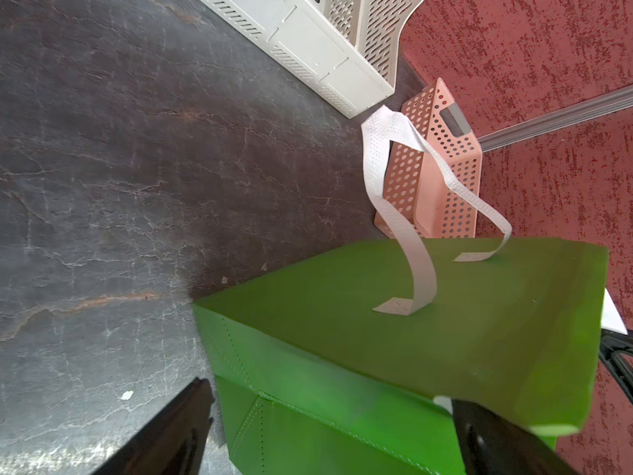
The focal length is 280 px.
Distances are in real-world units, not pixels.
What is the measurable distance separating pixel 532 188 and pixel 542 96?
8.31 inches

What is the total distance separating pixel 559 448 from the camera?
0.560 meters

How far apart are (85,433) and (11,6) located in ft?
0.994

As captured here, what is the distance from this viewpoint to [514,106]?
0.688 metres

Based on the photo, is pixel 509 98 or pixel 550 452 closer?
pixel 550 452

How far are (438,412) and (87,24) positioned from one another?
0.357m

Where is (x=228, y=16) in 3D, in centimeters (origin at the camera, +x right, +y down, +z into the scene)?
(-9.9, -23.4, 31.5)

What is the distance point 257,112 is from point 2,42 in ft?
0.664

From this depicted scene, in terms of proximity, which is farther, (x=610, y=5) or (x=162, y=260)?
(x=610, y=5)

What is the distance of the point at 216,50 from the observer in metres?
0.314

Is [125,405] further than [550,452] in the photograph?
Yes

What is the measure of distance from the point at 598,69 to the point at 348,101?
23.46 inches

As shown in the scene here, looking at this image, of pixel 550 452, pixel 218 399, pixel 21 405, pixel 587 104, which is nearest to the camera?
pixel 550 452

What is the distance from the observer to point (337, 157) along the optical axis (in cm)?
42.2

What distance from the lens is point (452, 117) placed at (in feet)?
1.800

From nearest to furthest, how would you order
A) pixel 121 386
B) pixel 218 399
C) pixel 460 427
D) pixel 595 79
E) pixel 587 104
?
pixel 460 427, pixel 121 386, pixel 218 399, pixel 595 79, pixel 587 104

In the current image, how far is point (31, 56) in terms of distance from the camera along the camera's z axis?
0.721 feet

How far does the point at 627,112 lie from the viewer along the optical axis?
59.3 cm

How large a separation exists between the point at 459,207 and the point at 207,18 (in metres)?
0.524

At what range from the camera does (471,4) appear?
1.612ft

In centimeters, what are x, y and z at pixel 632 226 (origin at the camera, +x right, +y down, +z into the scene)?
(66.9, -2.2, 54.8)

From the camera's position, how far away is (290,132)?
1.209 ft

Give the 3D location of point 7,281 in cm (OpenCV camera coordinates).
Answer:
(-21.2, 2.8, 20.3)
